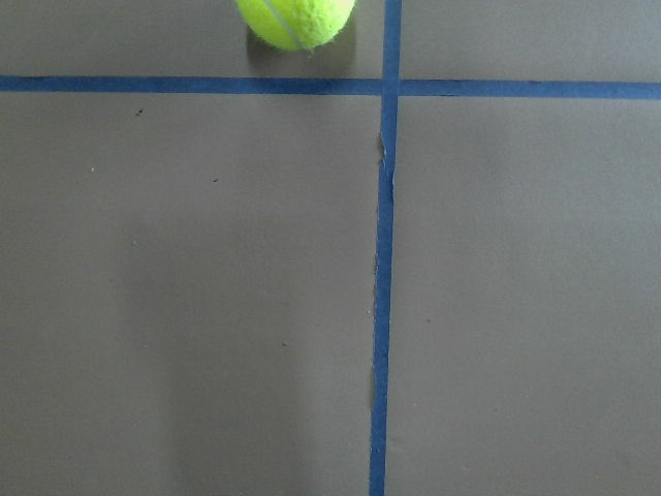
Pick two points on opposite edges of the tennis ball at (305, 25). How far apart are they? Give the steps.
True span ≈ 5.2 cm
Endpoints: (249, 25), (343, 25)
Span in the image = 343 - 249 = 94 px
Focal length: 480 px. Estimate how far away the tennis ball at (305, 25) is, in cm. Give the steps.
Distance = focal length · true span / span in the image = 480 · 5.2 / 94 = 26.6 cm
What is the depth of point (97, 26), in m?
0.305
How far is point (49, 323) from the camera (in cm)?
32.0
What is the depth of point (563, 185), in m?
0.300
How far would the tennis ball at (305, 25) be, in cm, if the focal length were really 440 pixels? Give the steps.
Distance = focal length · true span / span in the image = 440 · 5.2 / 94 = 24.3 cm
